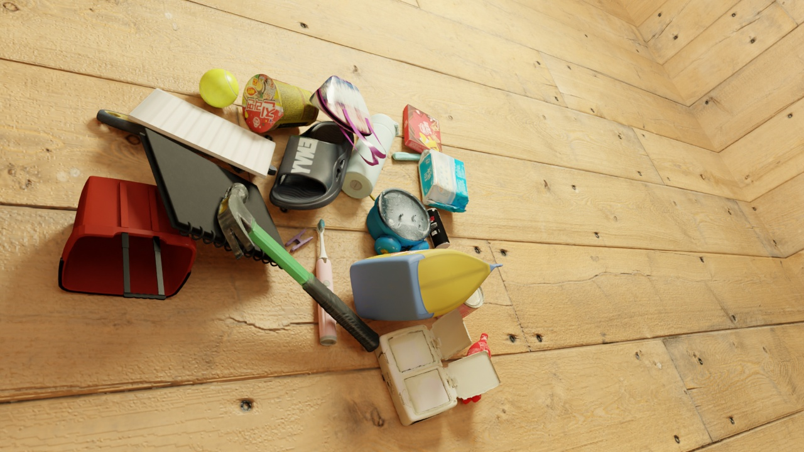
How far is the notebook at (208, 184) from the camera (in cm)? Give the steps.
Edges: (145, 128), (280, 243)
True size ≈ 25.0 cm
Apparent size = √((280 - 145)² + (243 - 128)²) = 177 px
Focal length ≈ 580 px
Distance = focal length · true size / apparent size = 580 · 25.0 / 177 = 81.9 cm
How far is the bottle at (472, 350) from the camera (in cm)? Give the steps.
Edges: (482, 333), (475, 402)
True size ≈ 12.1 cm
Apparent size = √((482 - 475)² + (402 - 333)²) = 69 px
Distance = focal length · true size / apparent size = 580 · 12.1 / 69 = 101.7 cm
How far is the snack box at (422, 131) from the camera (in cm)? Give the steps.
Edges: (417, 108), (417, 152)
True size ≈ 9.7 cm
Apparent size = 152 - 108 = 44 px
Distance = focal length · true size / apparent size = 580 · 9.7 / 44 = 127.9 cm
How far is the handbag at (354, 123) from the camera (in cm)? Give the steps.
Edges: (320, 85), (386, 157)
True size ≈ 17.2 cm
Apparent size = √((386 - 320)² + (157 - 85)²) = 98 px
Distance = focal length · true size / apparent size = 580 · 17.2 / 98 = 101.8 cm
